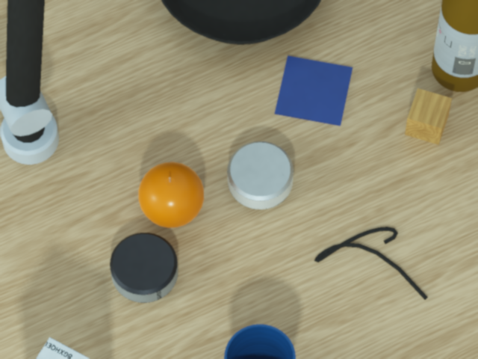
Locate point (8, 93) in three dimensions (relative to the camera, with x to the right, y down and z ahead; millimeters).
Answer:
(-286, -106, 2325)

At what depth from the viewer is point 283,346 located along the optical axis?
2.250 metres

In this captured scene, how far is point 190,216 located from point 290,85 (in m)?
0.251

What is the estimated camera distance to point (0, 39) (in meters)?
2.528

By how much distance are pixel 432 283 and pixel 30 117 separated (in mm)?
547

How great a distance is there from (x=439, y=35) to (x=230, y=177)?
1.067 feet

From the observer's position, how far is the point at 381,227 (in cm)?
239.5

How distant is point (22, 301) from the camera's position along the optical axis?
2.361 m

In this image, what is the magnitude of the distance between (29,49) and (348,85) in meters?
0.476

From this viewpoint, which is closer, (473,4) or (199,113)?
(473,4)

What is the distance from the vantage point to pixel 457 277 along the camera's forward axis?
2.370m

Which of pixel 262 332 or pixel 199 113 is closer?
pixel 262 332

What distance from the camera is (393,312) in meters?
2.350

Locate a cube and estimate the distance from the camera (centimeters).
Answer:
[428,116], 241.8 centimeters

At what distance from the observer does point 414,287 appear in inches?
92.92

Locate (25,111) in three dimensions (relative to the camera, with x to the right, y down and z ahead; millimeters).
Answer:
(-267, -85, 2332)

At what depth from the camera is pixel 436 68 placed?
2.473m

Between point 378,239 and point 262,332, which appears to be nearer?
point 262,332
